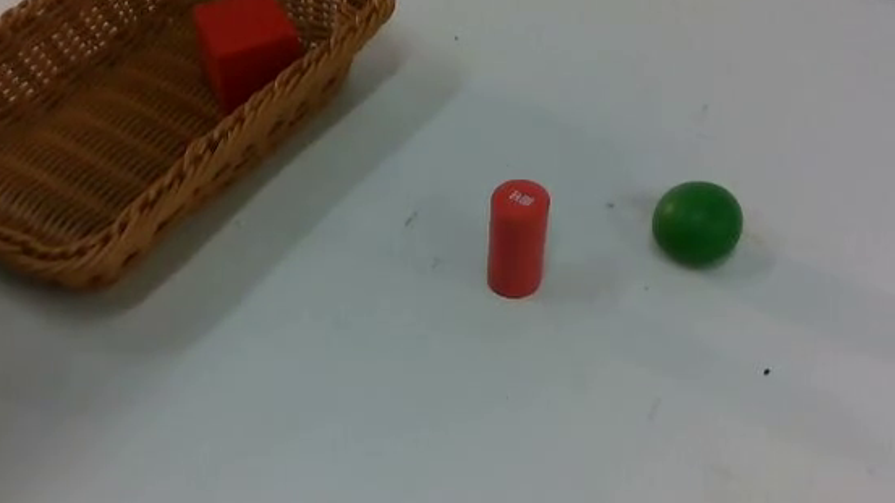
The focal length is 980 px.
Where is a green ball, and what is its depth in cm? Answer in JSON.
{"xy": [698, 219], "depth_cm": 50.6}
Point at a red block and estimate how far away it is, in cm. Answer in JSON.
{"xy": [250, 39], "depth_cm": 57.4}
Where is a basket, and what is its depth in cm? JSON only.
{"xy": [59, 138], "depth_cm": 60.8}
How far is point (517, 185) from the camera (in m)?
0.491
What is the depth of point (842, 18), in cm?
67.5
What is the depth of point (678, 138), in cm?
60.1
